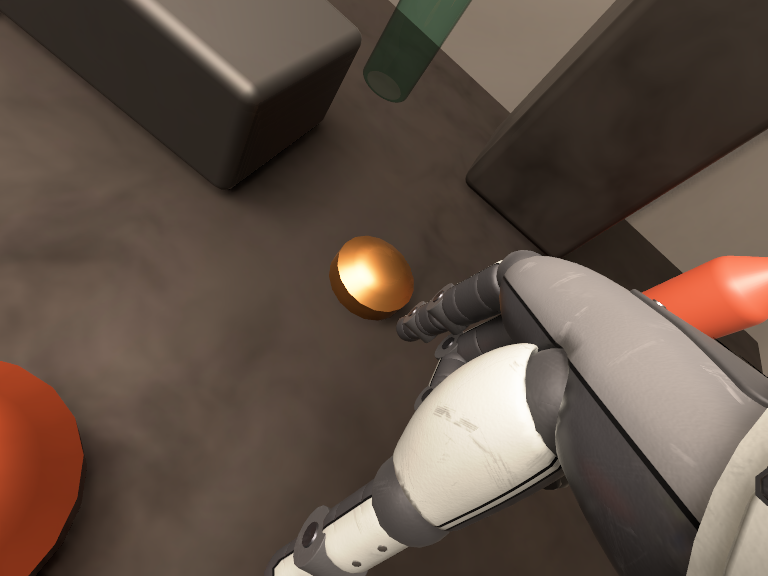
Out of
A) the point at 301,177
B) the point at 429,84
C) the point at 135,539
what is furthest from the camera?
the point at 429,84

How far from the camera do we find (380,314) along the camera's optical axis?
0.896 feet

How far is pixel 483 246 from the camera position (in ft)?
1.215

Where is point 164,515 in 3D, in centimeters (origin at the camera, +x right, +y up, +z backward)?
(-9.3, -9.6, -18.3)

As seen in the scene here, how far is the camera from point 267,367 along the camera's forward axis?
9.16 inches

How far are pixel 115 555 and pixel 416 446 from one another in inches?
6.29

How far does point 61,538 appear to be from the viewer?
0.155 meters

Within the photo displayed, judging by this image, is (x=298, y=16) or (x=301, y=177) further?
(x=301, y=177)

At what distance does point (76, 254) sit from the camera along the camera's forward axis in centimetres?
21.2

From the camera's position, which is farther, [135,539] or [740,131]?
[740,131]

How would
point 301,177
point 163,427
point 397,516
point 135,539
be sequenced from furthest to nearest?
point 301,177 > point 163,427 > point 135,539 > point 397,516

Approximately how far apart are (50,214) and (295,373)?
14.5cm

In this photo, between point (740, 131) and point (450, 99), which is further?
point (450, 99)

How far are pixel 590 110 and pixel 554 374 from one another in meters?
0.300

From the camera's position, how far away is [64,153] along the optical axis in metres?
0.231

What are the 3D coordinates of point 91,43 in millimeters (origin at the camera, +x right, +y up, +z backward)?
(-155, 129, -229)

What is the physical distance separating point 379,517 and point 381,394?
170 mm

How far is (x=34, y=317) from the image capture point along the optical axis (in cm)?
19.2

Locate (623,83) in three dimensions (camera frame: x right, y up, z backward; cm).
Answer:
(16.0, 13.7, -29.0)

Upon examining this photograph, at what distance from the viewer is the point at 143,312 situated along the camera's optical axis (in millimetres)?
215

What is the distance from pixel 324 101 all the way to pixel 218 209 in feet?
0.356

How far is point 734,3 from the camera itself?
24.3 centimetres

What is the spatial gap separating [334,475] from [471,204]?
26.0 cm
